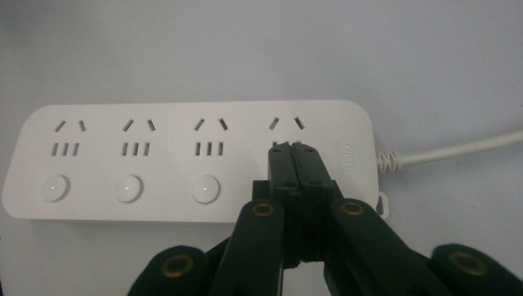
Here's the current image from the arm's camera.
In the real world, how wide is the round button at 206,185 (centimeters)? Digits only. 1.4
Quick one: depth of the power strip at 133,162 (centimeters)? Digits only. 14.8
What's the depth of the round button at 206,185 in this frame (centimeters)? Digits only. 14.0
